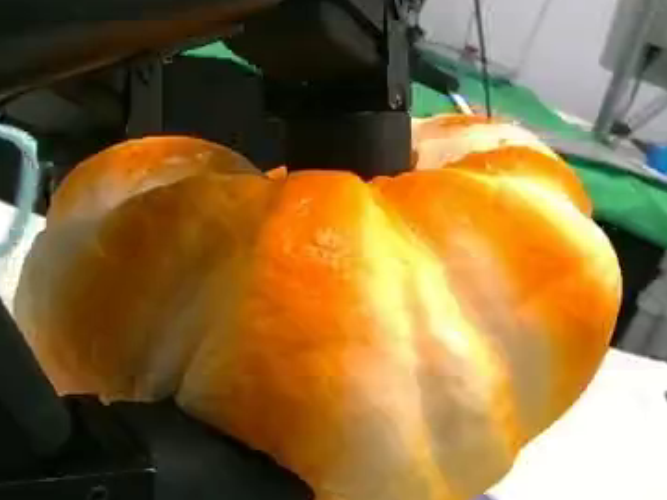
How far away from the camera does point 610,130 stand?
1467 millimetres

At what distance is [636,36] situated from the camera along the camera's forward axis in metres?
1.391

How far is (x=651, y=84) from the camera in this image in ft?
4.651

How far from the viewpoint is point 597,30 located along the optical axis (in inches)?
77.77

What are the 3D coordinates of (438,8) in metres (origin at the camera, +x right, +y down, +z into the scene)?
(0.265, -0.616, 1.828)

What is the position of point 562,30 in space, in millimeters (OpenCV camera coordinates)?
(621, -600, 1974)

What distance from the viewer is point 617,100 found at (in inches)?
56.47

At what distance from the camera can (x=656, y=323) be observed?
3.070ft

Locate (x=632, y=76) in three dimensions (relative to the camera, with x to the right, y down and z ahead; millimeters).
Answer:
(583, -340, 1426)

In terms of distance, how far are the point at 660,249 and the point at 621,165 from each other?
0.384ft

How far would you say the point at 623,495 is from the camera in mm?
420

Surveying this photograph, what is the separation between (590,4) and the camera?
195.2 cm

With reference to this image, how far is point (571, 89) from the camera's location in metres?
2.028
